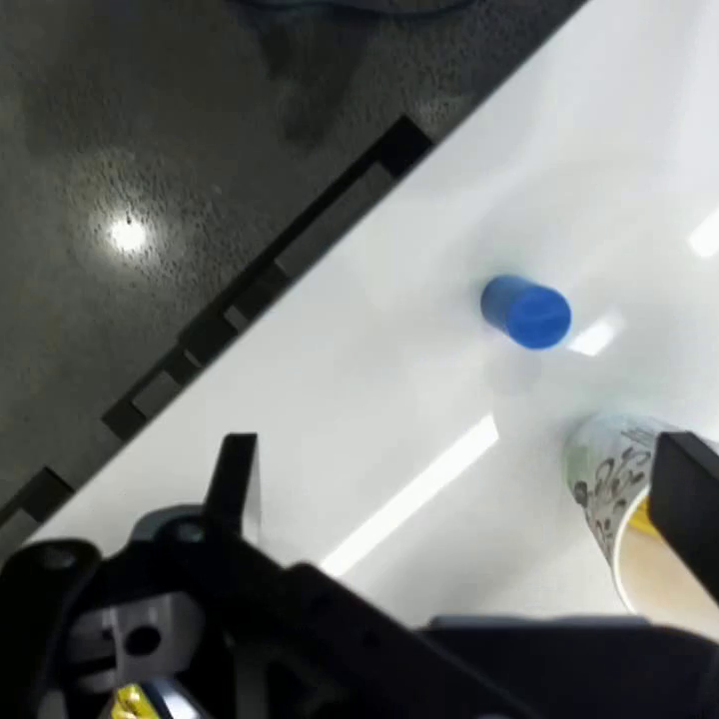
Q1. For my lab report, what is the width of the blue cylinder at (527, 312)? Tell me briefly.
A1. 0.028 metres

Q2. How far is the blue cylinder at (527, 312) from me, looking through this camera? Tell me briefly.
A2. About 0.330 metres from the camera.

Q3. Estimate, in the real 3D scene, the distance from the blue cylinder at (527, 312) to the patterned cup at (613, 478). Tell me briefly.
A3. I get 0.083 metres.

